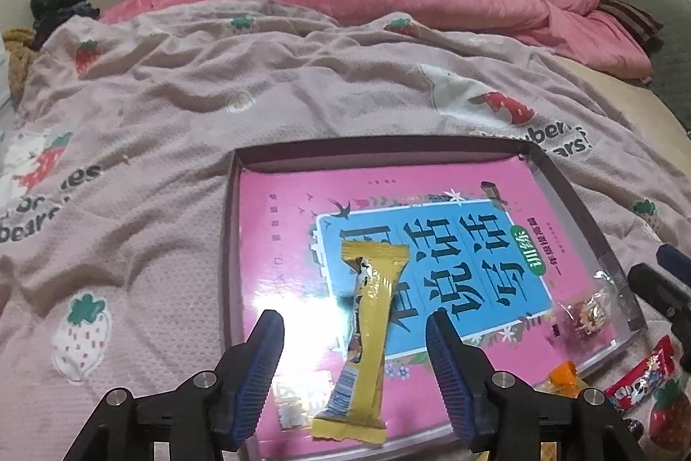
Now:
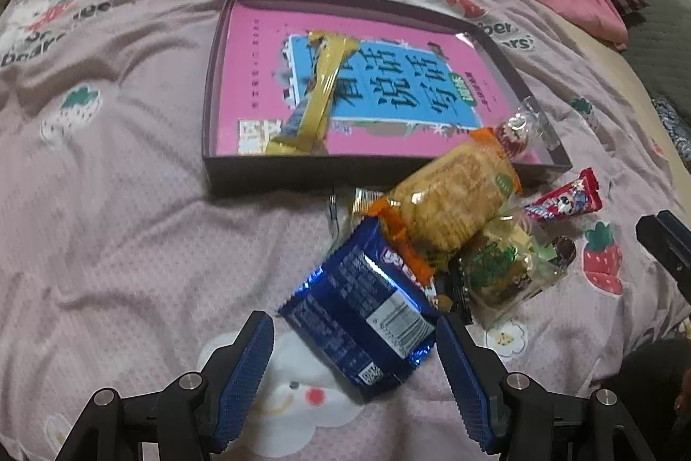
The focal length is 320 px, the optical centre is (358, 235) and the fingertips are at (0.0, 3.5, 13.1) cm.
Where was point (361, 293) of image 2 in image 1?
out of view
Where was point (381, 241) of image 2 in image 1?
out of view
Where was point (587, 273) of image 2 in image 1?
[652, 436]
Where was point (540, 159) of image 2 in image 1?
[619, 335]
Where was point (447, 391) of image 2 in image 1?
out of view
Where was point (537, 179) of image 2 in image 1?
[612, 358]
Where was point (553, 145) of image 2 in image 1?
[629, 309]
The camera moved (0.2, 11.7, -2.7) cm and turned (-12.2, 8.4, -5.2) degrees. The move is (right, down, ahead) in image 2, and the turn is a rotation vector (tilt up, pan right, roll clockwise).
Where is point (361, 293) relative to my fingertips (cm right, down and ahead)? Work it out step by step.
Same point in image 1: out of view, so can't triangulate
Depth by eye ≈ 14.2 cm
Right of the camera = (x - centre x) × depth / focal length = (361 - 358) × 14.2 / 320 = 0.1 cm
Down from the camera = (y - centre y) × depth / focal length = (293 - 235) × 14.2 / 320 = 2.6 cm
Offset = (right, down, depth) - fingertips = (0.1, 2.6, 14.2) - (0.0, 3.5, 13.1) = (0.1, -0.9, 1.1) cm
Between the fingers? maybe
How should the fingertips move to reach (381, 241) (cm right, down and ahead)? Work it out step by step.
Same point in image 1: out of view, so can't triangulate
Depth by eye ≈ 15.5 cm
Right of the camera = (x - centre x) × depth / focal length = (381 - 358) × 15.5 / 320 = 1.1 cm
Down from the camera = (y - centre y) × depth / focal length = (241 - 235) × 15.5 / 320 = 0.3 cm
Offset = (right, down, depth) - fingertips = (1.1, 0.3, 15.5) - (0.0, 3.5, 13.1) = (1.1, -3.2, 2.4) cm
Between the fingers? no
